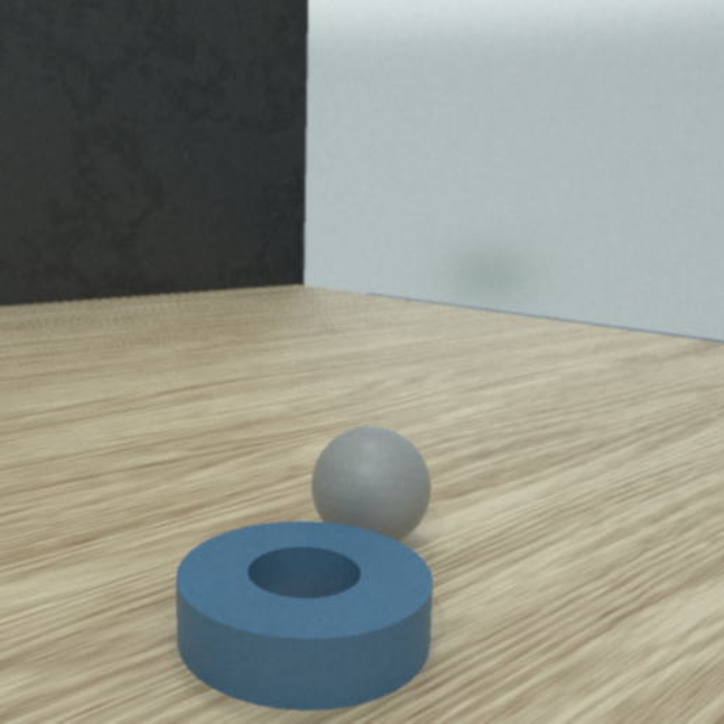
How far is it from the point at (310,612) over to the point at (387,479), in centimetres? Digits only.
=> 7.4
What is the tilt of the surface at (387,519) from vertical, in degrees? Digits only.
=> 12
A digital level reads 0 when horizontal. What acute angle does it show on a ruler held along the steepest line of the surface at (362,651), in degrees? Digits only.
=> 90
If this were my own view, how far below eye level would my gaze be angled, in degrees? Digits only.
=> 11
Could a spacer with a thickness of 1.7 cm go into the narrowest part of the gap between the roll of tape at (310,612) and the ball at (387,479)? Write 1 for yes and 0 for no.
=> 0
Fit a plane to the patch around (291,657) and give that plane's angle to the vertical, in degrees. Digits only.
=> 0
